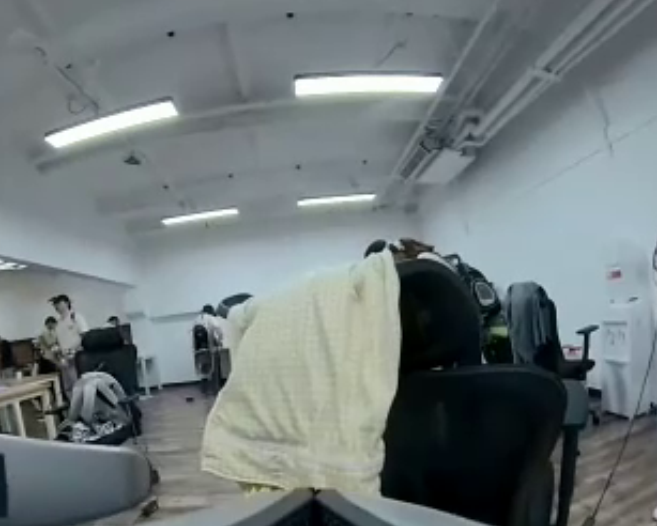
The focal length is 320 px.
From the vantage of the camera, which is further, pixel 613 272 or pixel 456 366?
pixel 613 272

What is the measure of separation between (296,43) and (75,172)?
316.3cm

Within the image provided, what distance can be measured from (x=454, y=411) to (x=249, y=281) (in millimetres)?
5216

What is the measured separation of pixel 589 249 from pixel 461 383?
299.0 centimetres

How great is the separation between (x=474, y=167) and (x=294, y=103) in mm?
2410

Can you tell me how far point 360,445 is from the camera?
0.182m

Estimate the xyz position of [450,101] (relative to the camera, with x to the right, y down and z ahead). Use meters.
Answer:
(1.347, -1.842, 3.451)

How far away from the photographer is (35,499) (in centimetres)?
5.6

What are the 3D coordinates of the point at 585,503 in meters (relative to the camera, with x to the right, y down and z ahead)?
(1.179, 1.008, 0.964)

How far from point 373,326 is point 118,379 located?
96.12 inches

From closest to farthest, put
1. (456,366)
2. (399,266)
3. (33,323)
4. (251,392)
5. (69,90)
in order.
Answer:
1. (251,392)
2. (399,266)
3. (456,366)
4. (69,90)
5. (33,323)

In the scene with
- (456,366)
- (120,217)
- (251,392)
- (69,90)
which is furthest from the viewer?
(120,217)

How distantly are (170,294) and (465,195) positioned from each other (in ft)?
15.929

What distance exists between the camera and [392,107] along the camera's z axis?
12.050 feet

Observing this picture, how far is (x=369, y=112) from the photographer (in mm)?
3749

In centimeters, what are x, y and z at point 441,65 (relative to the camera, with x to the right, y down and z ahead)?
(120.5, -216.9, 325.8)

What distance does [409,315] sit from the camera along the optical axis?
335mm

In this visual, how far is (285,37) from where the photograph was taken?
9.247 ft

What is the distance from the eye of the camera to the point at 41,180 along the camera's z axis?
3.234 m

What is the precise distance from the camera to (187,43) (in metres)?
2.658

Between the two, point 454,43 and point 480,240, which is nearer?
point 454,43

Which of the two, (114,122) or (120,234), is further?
(120,234)

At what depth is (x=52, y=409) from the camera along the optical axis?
73.29 inches
